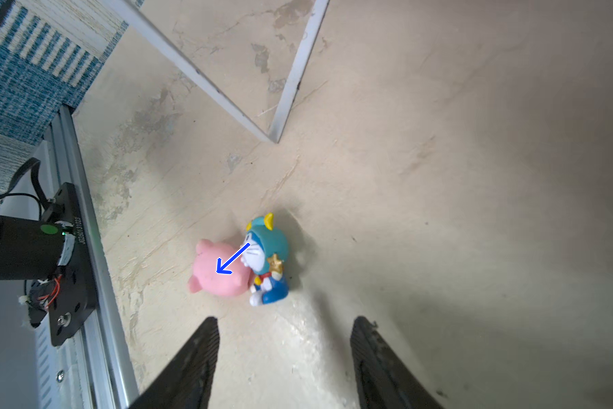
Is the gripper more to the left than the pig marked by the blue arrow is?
No.

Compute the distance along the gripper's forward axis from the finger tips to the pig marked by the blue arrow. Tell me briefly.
Around 1.9 inches forward.

